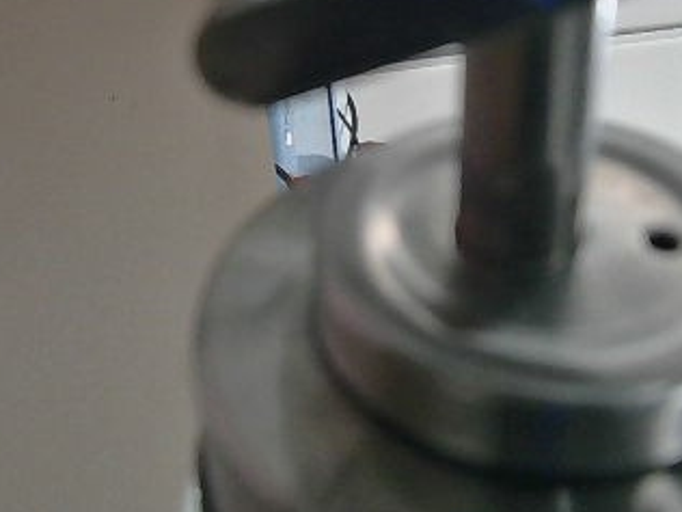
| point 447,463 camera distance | 0.110 metres |
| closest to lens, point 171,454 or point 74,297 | point 74,297 |
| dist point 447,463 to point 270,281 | 0.034 metres |
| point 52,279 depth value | 0.379 metres |
